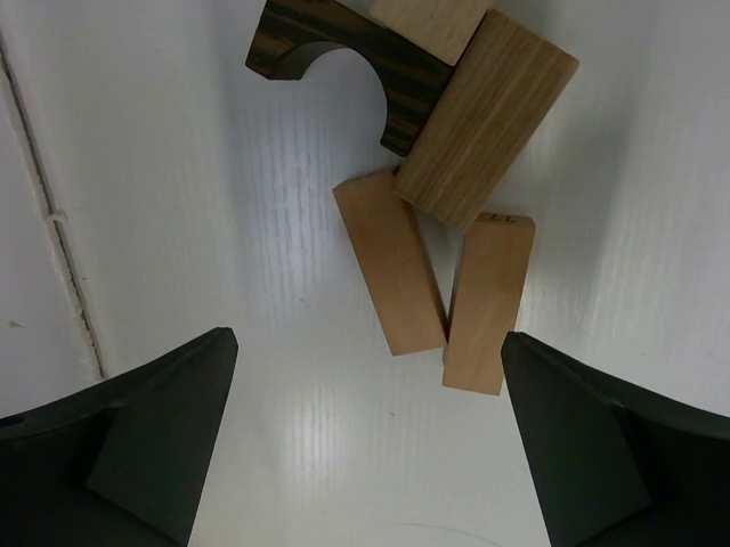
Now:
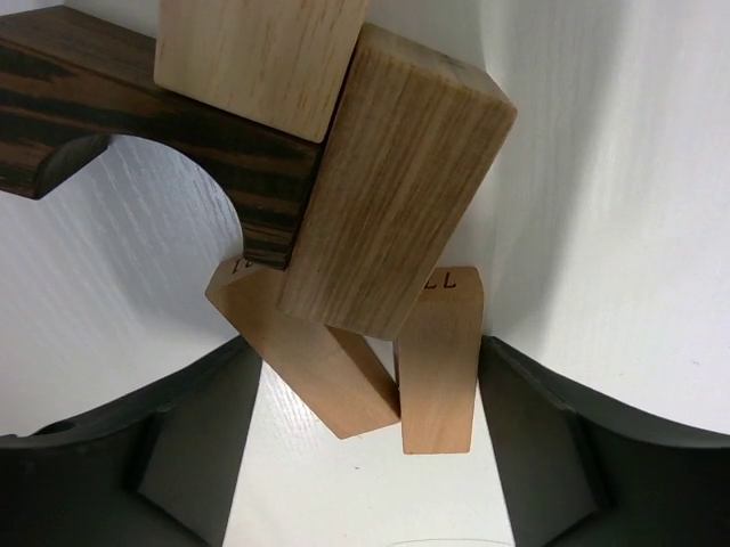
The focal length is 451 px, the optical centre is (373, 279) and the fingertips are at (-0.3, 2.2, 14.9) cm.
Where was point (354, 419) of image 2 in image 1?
[409, 334]
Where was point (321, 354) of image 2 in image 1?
[401, 259]
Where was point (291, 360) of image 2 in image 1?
[376, 260]
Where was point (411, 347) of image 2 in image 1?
[471, 263]
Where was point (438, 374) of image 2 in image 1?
[488, 300]
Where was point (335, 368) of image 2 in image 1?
[408, 276]
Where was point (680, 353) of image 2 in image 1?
[694, 341]
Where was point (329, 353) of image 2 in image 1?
[407, 259]
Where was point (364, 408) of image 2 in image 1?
[421, 323]
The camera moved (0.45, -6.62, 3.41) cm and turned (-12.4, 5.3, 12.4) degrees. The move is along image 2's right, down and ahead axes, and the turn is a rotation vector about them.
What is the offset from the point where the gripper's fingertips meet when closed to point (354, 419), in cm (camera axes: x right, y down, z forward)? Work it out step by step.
In image 1: (409, 334)
Lens distortion: small
Corrected for the turn = (409, 334) rotated by (12.4, -5.3, -12.4) degrees = (368, 232)
Shift in y = 232 - 419 = -187 px
Pixels from centre = 232 - 279 = -47 px
Depth = (focal length * move down - pixels from centre * move ahead) / shift = (451 * (-6.62) - (-47) * 3.41) / (-187) = (-2985.62 - (-160.27)) / (-187) = -2825.35 / (-187) = 15.1 cm
Right of the camera = (x - centre x) * depth / focal length = (354 - 373) * 15.1 / 451 = -0.6 cm
Down from the camera = (y - centre y) * depth / focal length = (419 - 279) * 15.1 / 451 = 4.7 cm
Offset = (right, down, depth) - fingertips = (-0.6, 4.7, 15.1) - (-0.3, 2.2, 14.9) = (-0.3, 2.5, 0.2) cm
Between the fingers? no
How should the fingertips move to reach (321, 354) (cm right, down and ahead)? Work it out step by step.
In image 1: (401, 259)
Lens distortion: small
Corrected for the turn = (401, 259) rotated by (12.4, -5.3, -12.4) degrees = (344, 158)
Shift in y = 158 - 354 = -196 px
Pixels from centre = 158 - 279 = -121 px
Depth = (focal length * move down - pixels from centre * move ahead) / shift = (451 * (-6.62) - (-121) * 3.41) / (-196) = (-2985.62 - (-412.61)) / (-196) = -2573.01 / (-196) = 13.1 cm
Right of the camera = (x - centre x) * depth / focal length = (321 - 373) * 13.1 / 451 = -1.5 cm
Down from the camera = (y - centre y) * depth / focal length = (354 - 279) * 13.1 / 451 = 2.2 cm
Offset = (right, down, depth) - fingertips = (-1.5, 2.2, 13.1) - (-0.3, 2.2, 14.9) = (-1.2, 0.0, -1.8) cm
Between the fingers? maybe
